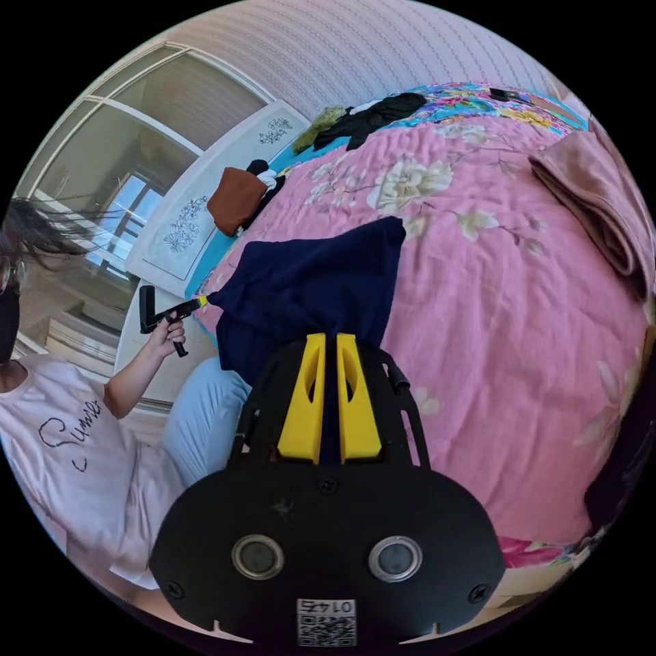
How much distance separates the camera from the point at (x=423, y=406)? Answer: 139 mm.
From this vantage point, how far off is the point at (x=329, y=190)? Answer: 372 mm.
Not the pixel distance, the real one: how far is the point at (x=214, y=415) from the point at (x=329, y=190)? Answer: 584 mm.
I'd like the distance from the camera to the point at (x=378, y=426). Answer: 66 mm.
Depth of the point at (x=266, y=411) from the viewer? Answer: 71 mm.
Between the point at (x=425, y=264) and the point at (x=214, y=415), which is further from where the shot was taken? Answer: The point at (x=214, y=415).
